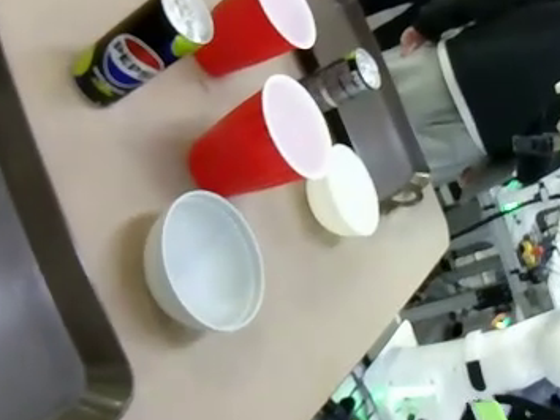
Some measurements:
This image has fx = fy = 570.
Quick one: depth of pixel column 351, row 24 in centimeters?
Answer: 95.0 centimetres
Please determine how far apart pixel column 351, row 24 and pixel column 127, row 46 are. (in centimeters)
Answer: 62.3 centimetres
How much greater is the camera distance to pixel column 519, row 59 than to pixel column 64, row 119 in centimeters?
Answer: 76.6 centimetres
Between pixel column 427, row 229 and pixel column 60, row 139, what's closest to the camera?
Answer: pixel column 60, row 139
